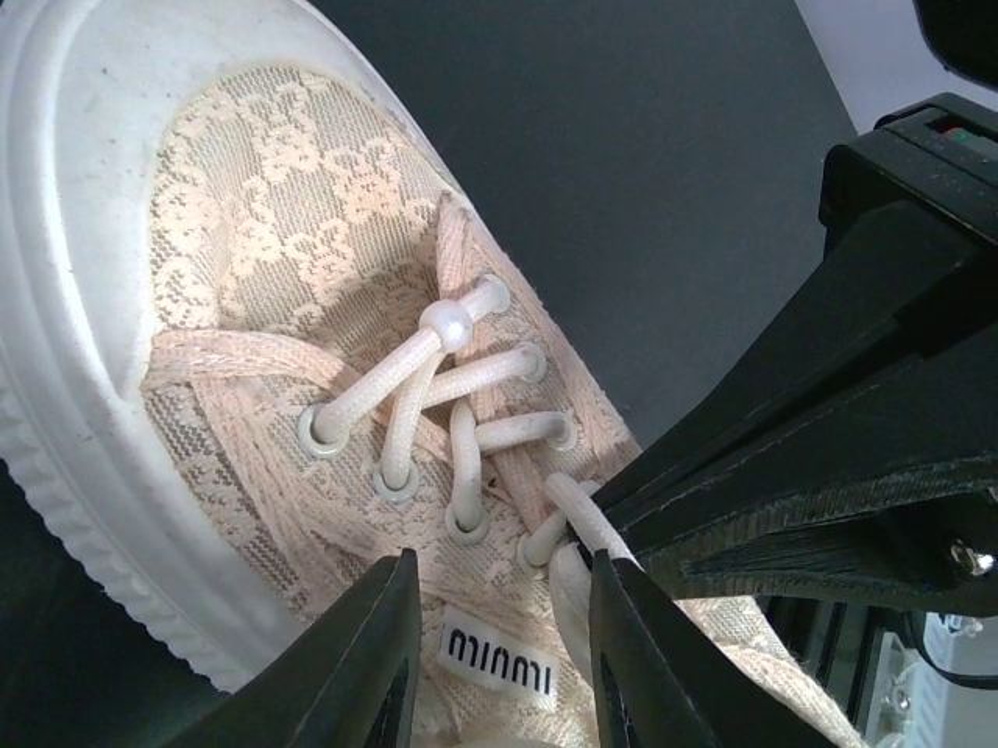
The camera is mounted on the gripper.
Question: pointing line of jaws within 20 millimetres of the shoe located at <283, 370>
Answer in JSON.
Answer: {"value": false}

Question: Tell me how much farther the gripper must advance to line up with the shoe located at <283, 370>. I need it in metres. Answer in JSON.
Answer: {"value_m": 0.014}

